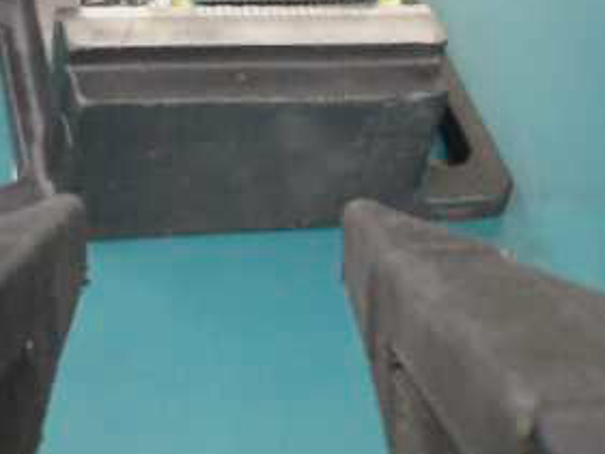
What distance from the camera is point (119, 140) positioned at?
344 mm

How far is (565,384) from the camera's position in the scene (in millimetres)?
86

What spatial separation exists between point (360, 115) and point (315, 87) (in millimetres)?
14

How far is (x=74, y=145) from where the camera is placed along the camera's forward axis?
1.126 ft

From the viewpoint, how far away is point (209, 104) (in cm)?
34.3

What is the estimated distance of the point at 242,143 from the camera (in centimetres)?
35.6

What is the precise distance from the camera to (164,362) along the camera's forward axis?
341 mm

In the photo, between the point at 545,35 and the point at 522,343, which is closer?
the point at 522,343

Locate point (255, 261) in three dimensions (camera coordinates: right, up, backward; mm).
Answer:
(-13, -9, -372)

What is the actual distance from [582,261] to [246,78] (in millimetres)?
114

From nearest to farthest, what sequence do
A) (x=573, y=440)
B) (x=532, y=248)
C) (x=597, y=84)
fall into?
(x=573, y=440) < (x=532, y=248) < (x=597, y=84)

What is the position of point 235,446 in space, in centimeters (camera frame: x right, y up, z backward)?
(-1.6, -5.1, -32.7)

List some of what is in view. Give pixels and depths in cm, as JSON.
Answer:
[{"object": "black vise", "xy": [201, 119], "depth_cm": 34.6}]

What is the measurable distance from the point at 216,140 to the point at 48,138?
0.047 metres

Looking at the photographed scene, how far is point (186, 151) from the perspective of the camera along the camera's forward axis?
1.158ft

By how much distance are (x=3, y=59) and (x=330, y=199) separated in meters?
0.107

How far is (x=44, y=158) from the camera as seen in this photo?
37.0 cm

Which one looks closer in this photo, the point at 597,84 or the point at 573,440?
the point at 573,440
